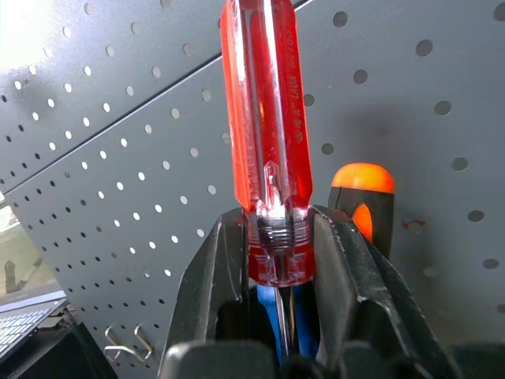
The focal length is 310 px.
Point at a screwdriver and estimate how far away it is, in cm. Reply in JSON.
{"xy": [272, 179], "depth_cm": 8.7}
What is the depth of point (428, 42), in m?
0.11
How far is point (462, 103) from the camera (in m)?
0.12
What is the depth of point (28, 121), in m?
0.24
